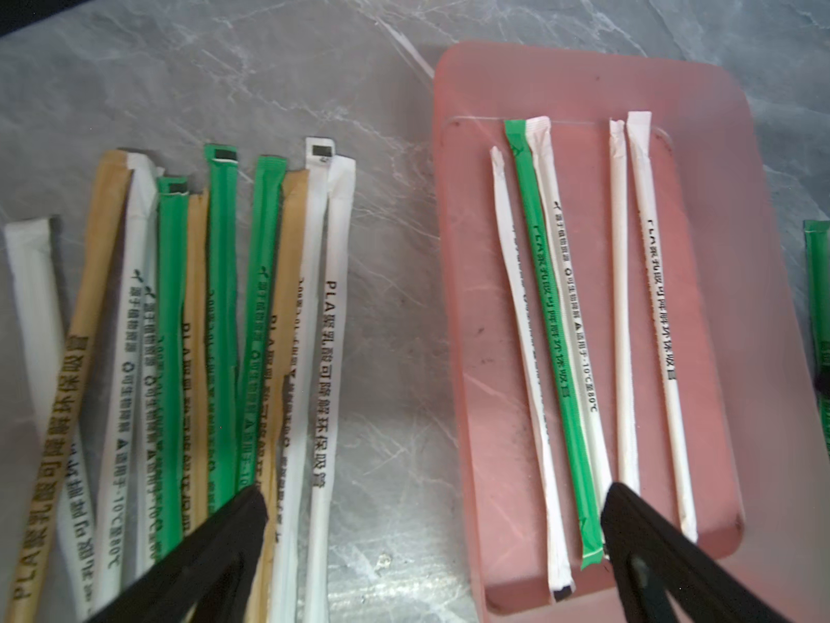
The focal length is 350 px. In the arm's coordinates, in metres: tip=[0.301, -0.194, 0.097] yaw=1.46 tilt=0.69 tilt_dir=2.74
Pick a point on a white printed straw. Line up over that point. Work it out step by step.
White printed straw: pixel (639, 120)
Spot straight below the gripper: (401, 447)
Offset right in the image: about 0.146 m
Offset up in the image: about 0.181 m
Image right, in the arm's axes = (cos(yaw), sin(yaw)) = (cos(1.46), sin(1.46)) = (0.111, 0.994)
Image up, in the arm's axes = (-sin(yaw), cos(yaw)) = (-0.994, 0.111)
Move = offset right * image right + offset up * image up = 0.146 * (0.111, 0.994) + 0.181 * (-0.994, 0.111) = (-0.164, 0.165) m
New position = tip + move = (0.301, -0.194) + (-0.164, 0.165) = (0.137, -0.029) m
Distance to move = sqrt((-0.164)^2 + 0.165^2) = 0.233 m
Lined up already (within 0.02 m)? 0.233 >= 0.02, so no
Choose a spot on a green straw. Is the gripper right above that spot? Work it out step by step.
Green straw: pixel (514, 126)
Spot straight below the gripper: (401, 447)
Offset right in the image: about 0.064 m
Offset up in the image: about 0.170 m
Image right, in the arm's axes = (cos(yaw), sin(yaw)) = (cos(1.46), sin(1.46)) = (0.111, 0.994)
Image up, in the arm's axes = (-sin(yaw), cos(yaw)) = (-0.994, 0.111)
Move = offset right * image right + offset up * image up = 0.064 * (0.111, 0.994) + 0.170 * (-0.994, 0.111) = (-0.162, 0.082) m
New position = tip + move = (0.301, -0.194) + (-0.162, 0.082) = (0.139, -0.112) m
Distance to move = sqrt((-0.162)^2 + 0.082^2) = 0.182 m
Lined up (within 0.02 m)? 0.182 >= 0.02, so no
